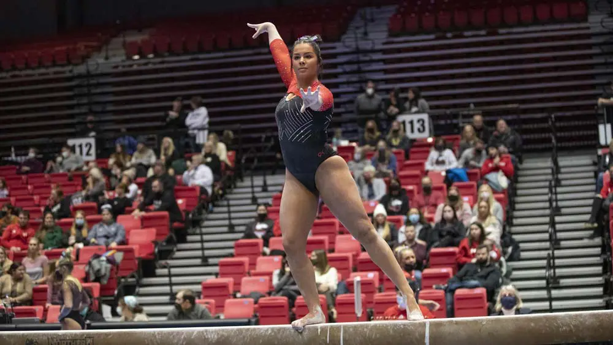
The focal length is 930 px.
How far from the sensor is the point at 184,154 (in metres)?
16.6

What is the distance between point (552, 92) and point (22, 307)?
11290 mm

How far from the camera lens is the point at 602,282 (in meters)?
11.8

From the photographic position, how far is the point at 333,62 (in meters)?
19.7

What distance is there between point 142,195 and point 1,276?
2.79 meters

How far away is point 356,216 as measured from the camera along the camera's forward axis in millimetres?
5023

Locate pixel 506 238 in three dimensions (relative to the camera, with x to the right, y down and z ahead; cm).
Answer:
(264, 87, 1221)

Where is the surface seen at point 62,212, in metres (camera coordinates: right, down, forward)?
(-4.04, 0.66, 15.32)

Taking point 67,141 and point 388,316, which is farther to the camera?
point 67,141

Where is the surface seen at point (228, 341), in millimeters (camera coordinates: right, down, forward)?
(-422, 920, 5031)

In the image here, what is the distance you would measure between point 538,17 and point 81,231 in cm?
1037

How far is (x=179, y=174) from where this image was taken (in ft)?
51.6

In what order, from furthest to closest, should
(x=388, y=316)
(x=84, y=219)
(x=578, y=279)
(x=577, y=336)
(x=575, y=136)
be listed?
(x=575, y=136)
(x=84, y=219)
(x=578, y=279)
(x=388, y=316)
(x=577, y=336)

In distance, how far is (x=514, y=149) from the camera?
1482 cm

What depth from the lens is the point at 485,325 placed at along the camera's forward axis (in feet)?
15.8

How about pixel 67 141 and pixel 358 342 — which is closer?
pixel 358 342

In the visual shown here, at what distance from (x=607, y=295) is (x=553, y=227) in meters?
1.36

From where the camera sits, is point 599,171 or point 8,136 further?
point 8,136

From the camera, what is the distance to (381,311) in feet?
33.7

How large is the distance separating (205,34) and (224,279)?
34.5 ft

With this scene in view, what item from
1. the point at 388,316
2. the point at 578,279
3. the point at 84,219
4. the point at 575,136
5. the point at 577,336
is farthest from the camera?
the point at 575,136

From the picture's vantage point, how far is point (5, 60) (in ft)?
73.2

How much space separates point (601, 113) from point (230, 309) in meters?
7.90
